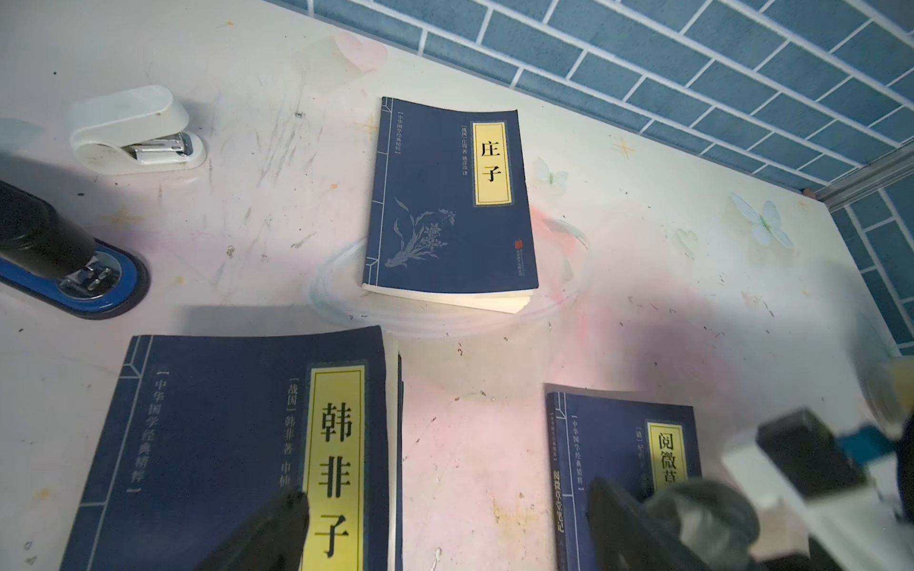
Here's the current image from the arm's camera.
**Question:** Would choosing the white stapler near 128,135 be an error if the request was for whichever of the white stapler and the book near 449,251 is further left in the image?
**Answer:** no

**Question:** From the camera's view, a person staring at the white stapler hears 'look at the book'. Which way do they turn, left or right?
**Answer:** right

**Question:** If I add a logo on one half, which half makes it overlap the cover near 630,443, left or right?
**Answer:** right

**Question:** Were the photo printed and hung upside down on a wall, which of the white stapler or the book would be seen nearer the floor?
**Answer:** the white stapler

